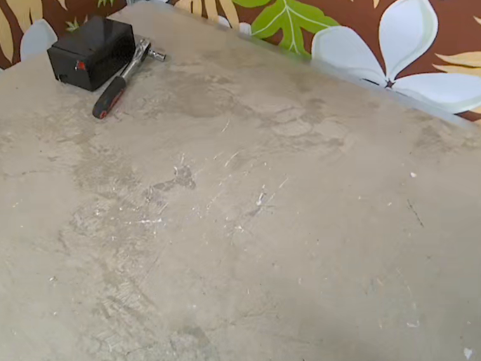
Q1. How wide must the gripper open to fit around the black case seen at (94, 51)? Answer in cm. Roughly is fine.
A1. ~8 cm.

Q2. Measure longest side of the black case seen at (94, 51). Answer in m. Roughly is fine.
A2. ~0.12 m.

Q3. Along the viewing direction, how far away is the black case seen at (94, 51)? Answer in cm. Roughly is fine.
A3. ~56 cm.

